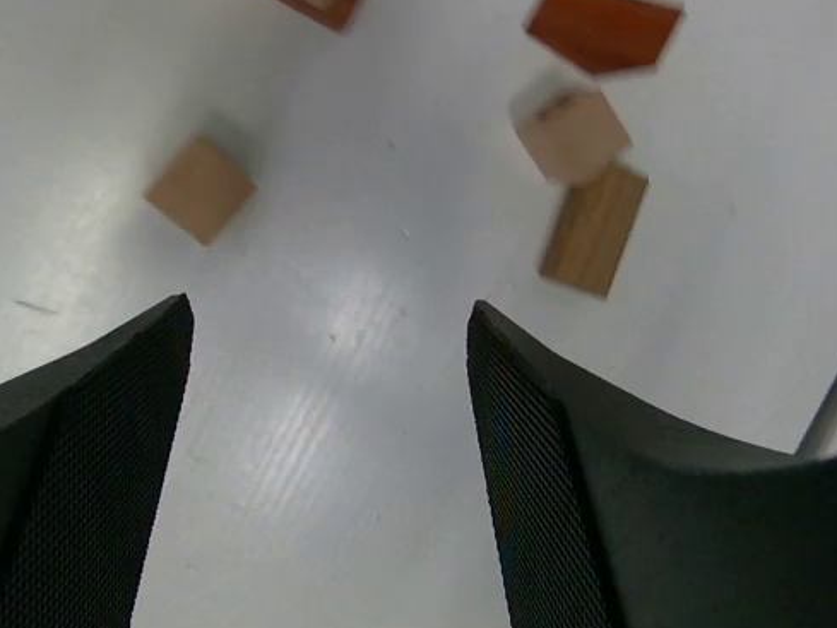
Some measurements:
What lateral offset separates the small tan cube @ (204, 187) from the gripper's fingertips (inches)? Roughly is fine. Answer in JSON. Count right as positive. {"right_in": -2}
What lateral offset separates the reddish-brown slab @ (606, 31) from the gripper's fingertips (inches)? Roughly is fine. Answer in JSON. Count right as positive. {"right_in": 4}
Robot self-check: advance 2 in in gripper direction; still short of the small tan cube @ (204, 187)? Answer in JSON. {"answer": true}
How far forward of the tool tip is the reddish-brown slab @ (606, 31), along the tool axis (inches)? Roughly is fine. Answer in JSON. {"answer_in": 7}
